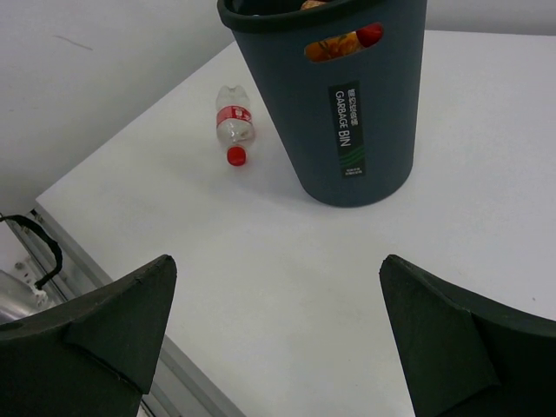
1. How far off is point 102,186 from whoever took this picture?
23.4 in
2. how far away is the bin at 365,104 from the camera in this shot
11.9 in
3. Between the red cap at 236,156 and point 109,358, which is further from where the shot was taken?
the red cap at 236,156
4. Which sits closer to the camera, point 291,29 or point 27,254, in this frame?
point 291,29
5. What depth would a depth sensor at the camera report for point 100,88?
28.2 in
